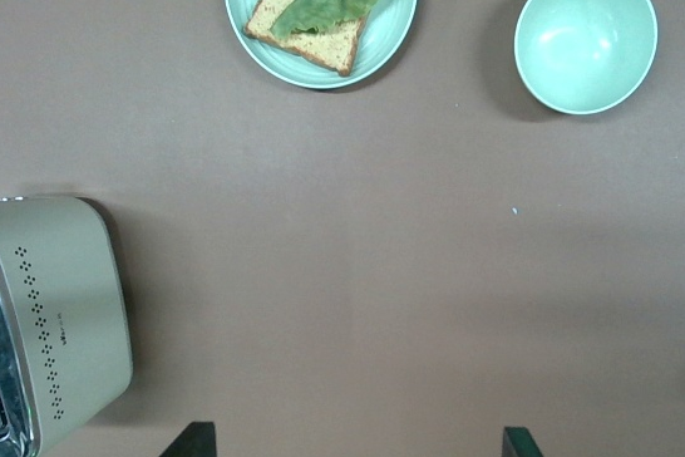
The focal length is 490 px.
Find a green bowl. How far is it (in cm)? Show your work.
Position in the image: (585, 34)
Opposite edges: (515, 39), (656, 39)
Size in the image = 656 - 515 = 141 px
Physical size ≈ 13.3 cm
Distance = focal length * physical size / size in the image = 490 * 13.3 / 141 = 46.2 cm
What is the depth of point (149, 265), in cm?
57.6
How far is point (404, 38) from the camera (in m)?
0.516
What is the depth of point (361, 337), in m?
0.583
